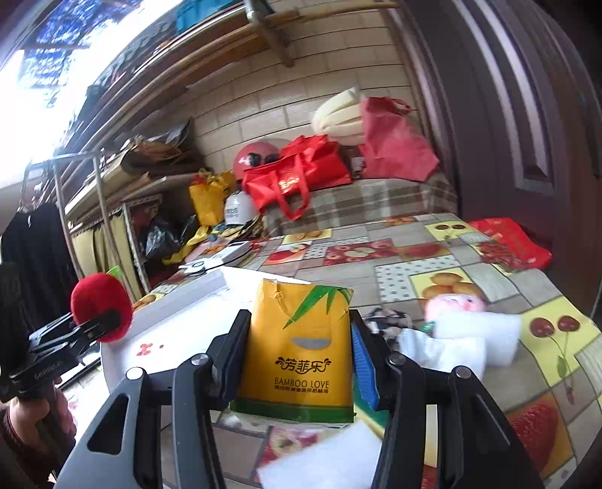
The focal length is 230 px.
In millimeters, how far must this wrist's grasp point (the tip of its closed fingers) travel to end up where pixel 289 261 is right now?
422

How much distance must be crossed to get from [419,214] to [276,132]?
0.821 metres

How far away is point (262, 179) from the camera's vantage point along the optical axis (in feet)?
2.827

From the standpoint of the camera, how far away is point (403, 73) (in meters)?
0.813

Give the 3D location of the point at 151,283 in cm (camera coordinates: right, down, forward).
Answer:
(-82.4, 15.9, 111.3)

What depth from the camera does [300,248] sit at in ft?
2.055

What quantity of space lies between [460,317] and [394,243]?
34.9 cm

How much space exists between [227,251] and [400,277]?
1.501 feet

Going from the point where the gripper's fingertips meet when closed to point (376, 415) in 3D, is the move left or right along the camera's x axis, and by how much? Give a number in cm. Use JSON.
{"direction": "right", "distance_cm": 5.6}

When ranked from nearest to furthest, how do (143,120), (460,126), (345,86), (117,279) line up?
(117,279)
(460,126)
(345,86)
(143,120)

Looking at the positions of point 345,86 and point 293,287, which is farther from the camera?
point 345,86

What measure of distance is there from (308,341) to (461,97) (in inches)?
36.37

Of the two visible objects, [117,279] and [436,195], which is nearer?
[117,279]

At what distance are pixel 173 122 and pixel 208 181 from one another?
646 millimetres

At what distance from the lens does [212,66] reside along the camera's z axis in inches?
34.98

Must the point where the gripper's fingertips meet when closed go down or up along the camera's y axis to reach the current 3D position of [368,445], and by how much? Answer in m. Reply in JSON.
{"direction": "down", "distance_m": 0.092}

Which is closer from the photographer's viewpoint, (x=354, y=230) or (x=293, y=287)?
(x=293, y=287)

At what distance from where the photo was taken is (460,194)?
2.145 feet

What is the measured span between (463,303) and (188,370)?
0.797ft

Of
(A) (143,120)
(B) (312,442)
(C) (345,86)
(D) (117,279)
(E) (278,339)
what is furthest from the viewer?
(A) (143,120)

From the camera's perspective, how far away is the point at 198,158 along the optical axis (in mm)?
1189

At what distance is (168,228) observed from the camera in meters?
1.065

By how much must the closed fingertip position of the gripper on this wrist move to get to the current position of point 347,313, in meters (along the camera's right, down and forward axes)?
(0.022, -0.009, -0.024)

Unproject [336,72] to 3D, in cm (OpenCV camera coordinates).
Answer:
(19.5, -93.0, 90.1)

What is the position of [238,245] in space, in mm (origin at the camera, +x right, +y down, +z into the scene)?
(-174, -28, 664)

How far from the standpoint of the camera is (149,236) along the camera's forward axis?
1050mm

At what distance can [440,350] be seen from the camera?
16.1 cm
